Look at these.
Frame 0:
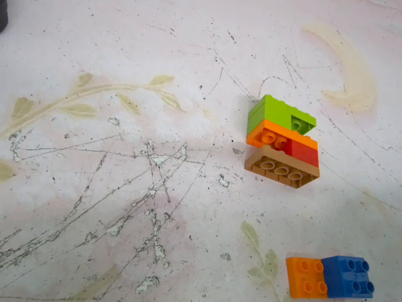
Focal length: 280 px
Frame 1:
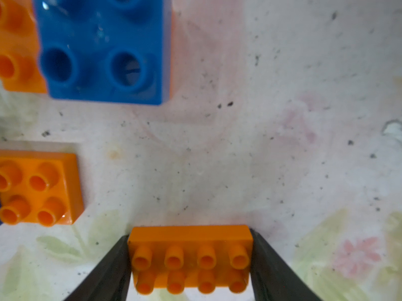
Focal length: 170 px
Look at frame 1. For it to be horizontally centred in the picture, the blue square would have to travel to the right.
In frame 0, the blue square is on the right.
